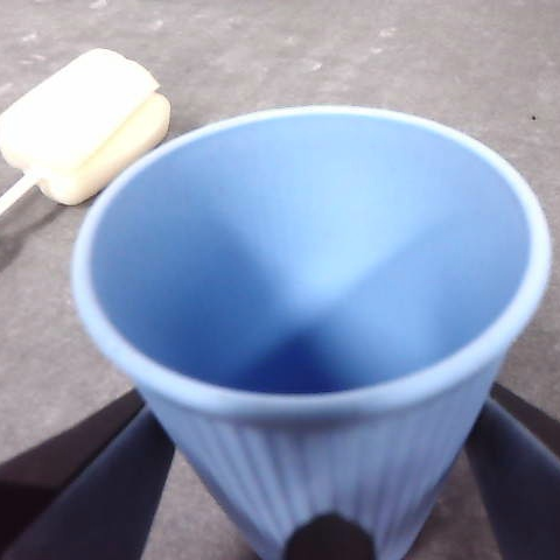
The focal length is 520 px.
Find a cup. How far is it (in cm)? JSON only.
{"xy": [313, 268], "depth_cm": 13.1}
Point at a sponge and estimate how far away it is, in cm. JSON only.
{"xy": [85, 123], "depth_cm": 25.1}
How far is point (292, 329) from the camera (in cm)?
14.1
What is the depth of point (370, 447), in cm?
6.8
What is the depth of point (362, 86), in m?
0.328
